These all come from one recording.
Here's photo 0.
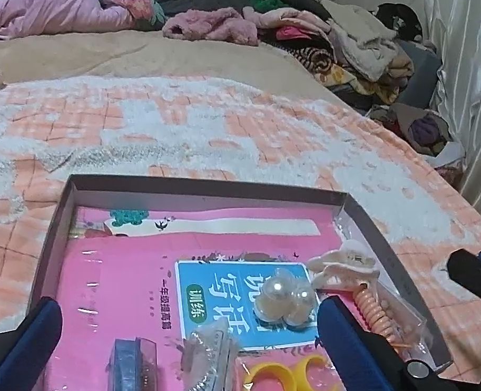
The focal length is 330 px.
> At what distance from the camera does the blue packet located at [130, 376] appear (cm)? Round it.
15 cm.
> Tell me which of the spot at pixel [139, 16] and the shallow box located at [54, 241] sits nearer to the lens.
The shallow box located at [54, 241].
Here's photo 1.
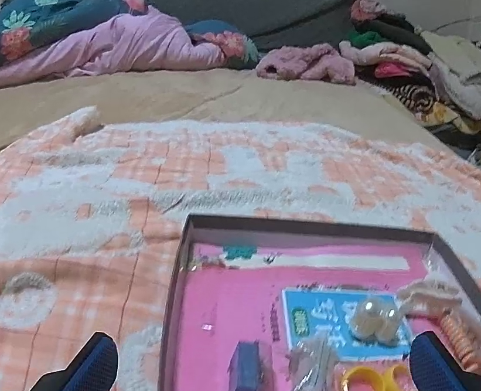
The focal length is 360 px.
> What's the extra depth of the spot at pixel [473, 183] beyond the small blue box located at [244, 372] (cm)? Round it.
44 cm.
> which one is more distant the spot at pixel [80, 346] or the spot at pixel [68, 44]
The spot at pixel [68, 44].
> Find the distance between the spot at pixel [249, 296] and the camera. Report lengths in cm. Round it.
33 cm.
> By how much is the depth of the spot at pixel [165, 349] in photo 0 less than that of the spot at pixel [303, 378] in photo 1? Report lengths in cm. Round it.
4 cm.
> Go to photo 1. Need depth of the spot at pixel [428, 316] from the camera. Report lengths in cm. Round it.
31 cm.
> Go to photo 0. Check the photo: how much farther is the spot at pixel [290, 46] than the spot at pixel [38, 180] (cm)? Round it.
122 cm.
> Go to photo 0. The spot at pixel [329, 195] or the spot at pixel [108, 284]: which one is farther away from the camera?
The spot at pixel [329, 195].
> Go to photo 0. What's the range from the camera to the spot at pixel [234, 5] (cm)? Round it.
174 cm.
